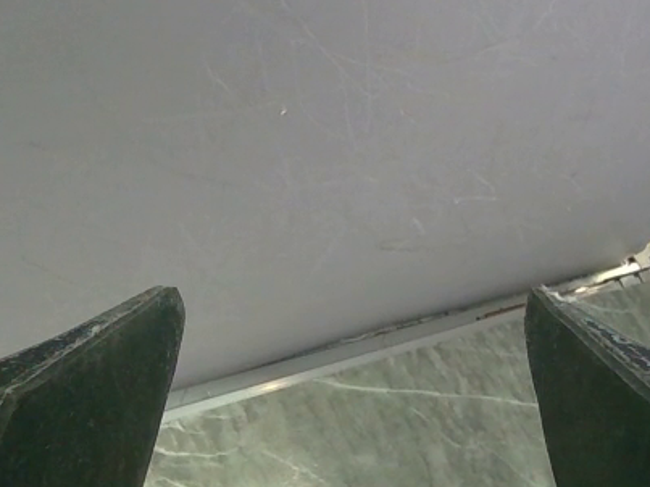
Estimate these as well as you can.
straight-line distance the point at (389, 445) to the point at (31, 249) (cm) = 30
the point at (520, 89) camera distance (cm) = 25
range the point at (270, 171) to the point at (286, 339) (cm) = 22
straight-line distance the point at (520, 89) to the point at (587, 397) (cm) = 17
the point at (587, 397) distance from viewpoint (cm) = 11
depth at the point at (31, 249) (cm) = 23
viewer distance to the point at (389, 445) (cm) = 45
